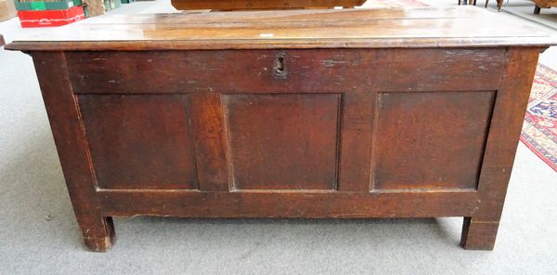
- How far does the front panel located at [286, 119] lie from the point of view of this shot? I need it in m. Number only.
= 1.47
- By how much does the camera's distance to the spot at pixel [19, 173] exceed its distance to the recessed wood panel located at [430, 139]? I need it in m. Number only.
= 0.59
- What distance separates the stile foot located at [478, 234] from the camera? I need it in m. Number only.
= 1.59
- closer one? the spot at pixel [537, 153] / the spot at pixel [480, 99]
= spot at pixel [480, 99]
